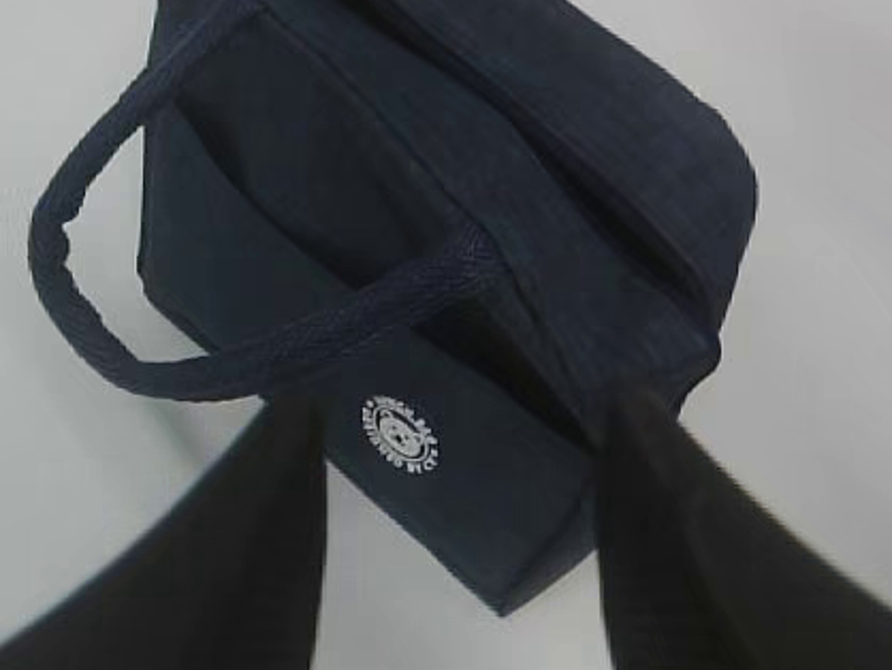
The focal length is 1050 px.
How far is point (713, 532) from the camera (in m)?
0.086
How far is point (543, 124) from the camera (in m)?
0.335
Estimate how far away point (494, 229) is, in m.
0.301
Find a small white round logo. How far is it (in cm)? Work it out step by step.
Pixel: (404, 429)
Edge pixels: (366, 401), (432, 468)
Size in pixels = √((432 - 366)² + (468 - 401)²) = 94 px
Physical size ≈ 3.4 cm
Distance = focal length × physical size / size in pixels = 1050 × 3.4 / 94 = 38.0 cm
